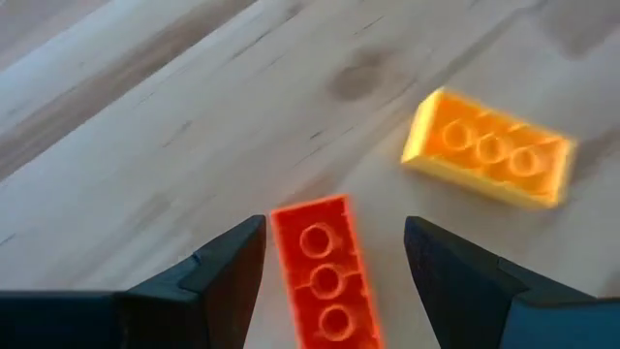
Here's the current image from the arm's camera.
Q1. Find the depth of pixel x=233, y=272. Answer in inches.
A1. about 2.9 inches

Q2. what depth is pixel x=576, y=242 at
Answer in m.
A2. about 0.155 meters

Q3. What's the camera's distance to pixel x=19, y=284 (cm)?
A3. about 13.6 centimeters

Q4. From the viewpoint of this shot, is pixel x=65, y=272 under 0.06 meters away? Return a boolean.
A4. false

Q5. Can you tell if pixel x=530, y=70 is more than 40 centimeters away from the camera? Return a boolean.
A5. false

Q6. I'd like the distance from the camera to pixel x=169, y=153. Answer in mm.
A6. about 147 millimeters

